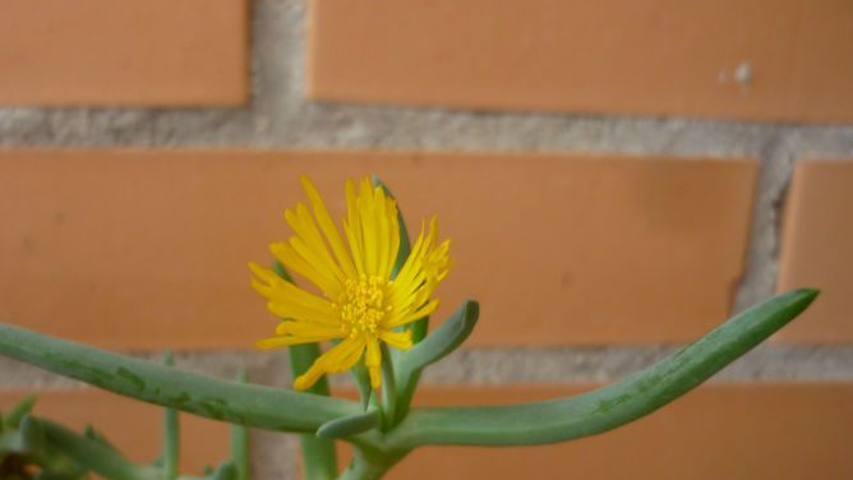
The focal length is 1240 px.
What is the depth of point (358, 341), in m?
0.21
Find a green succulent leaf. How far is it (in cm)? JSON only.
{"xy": [603, 400], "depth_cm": 21.3}
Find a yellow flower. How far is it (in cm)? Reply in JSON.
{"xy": [350, 281], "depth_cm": 22.0}
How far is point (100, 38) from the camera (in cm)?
33.0
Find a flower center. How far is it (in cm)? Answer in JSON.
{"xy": [363, 305], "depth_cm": 21.6}
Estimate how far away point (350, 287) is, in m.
0.22
